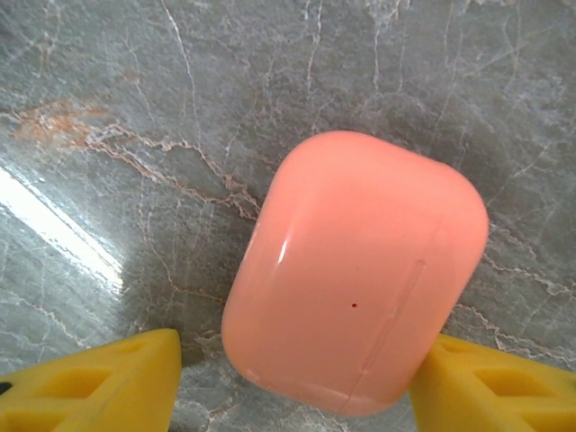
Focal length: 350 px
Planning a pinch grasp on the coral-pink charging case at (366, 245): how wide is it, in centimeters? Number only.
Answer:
4
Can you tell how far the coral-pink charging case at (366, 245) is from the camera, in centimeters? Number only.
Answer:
6
